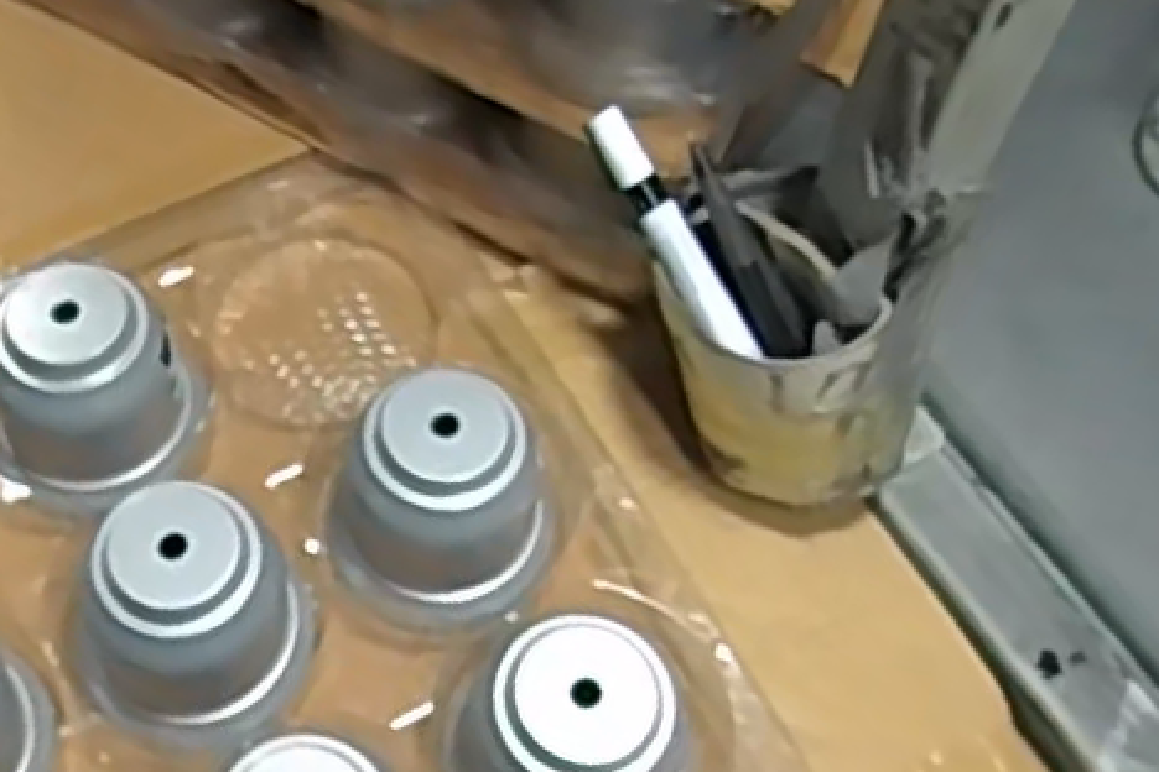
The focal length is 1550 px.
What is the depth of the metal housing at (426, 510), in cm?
58.8
